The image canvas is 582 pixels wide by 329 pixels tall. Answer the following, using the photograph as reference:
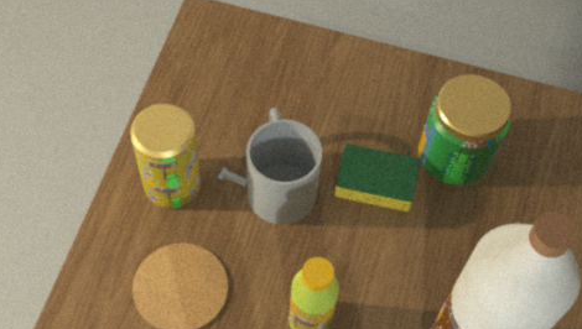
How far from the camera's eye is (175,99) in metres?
1.048

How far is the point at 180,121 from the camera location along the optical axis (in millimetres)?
888

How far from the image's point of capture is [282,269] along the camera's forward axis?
942mm

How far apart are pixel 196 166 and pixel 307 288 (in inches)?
8.18

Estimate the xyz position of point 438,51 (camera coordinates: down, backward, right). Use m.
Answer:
(-0.160, -1.233, 0.209)

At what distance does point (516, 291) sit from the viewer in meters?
0.663

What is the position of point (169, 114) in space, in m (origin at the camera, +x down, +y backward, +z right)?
(-0.052, -0.892, -0.127)

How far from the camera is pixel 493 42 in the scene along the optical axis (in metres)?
1.186

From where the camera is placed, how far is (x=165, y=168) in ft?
2.921

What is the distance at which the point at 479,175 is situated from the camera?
0.989 metres

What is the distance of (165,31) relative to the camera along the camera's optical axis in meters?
2.121

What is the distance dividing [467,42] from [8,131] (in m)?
1.179
